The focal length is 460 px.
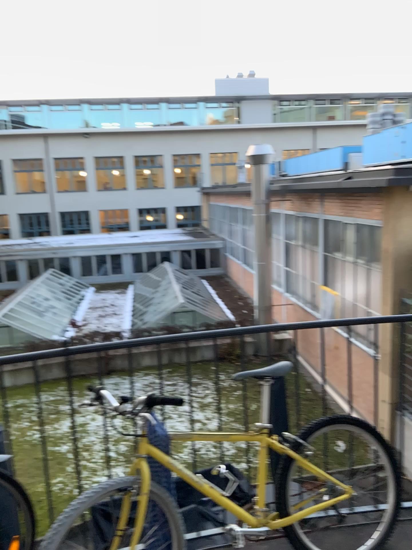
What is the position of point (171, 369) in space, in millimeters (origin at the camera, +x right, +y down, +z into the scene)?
(-147, 442, 2021)

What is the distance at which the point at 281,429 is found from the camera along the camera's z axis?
2039 mm

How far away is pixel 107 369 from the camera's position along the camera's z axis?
1.94 meters

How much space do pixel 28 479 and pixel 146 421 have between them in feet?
1.90

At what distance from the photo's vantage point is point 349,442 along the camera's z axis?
7.03 feet

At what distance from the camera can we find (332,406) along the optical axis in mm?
2146

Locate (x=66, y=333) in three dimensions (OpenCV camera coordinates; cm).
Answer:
(-58, 27, 194)

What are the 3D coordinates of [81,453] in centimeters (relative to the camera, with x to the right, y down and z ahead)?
(-53, 79, 197)

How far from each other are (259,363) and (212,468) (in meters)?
0.49

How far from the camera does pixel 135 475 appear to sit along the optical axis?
176 centimetres

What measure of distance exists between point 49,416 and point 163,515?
2.04ft

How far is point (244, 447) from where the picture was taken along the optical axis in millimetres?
1977

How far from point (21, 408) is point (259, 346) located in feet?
3.44

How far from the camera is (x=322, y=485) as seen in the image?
1991mm

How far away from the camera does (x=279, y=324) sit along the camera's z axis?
211 centimetres

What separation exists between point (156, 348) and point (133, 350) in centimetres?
10

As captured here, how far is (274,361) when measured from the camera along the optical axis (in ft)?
6.93
